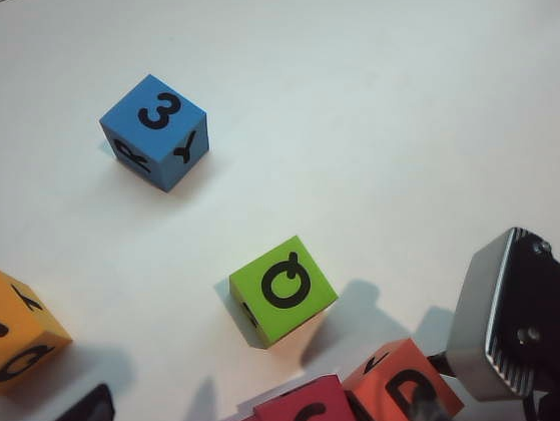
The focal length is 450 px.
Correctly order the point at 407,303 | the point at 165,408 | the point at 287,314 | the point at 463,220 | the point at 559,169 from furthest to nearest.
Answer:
the point at 559,169
the point at 463,220
the point at 407,303
the point at 165,408
the point at 287,314

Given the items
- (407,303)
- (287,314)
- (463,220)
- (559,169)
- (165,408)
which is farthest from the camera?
(559,169)

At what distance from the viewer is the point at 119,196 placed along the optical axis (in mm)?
348

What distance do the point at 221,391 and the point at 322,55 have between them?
294 mm

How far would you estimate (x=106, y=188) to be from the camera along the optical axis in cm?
34.9

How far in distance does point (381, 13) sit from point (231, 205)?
0.25 m

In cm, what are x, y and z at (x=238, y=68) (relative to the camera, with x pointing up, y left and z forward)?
(12.3, 3.5, 40.1)

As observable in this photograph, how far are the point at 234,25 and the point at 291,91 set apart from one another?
0.270 feet

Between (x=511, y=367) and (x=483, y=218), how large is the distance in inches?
8.52

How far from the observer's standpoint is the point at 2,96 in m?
0.37

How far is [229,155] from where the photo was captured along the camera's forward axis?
0.37m

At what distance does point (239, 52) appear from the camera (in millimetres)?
407

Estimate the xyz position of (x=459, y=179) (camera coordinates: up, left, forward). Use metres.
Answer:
(0.026, -0.154, 0.385)

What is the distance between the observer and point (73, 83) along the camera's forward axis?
1.241ft

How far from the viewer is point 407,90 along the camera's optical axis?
41.2 centimetres

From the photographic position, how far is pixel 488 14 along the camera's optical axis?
45.7 cm

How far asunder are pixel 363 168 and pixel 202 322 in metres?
0.18

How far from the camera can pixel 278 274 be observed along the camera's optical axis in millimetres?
288

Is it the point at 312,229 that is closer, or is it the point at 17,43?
the point at 312,229

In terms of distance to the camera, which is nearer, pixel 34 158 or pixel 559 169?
pixel 34 158

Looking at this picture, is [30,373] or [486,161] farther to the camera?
[486,161]

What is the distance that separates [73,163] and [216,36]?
0.17 m

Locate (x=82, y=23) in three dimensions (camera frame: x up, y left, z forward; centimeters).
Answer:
(15.8, 16.6, 40.0)
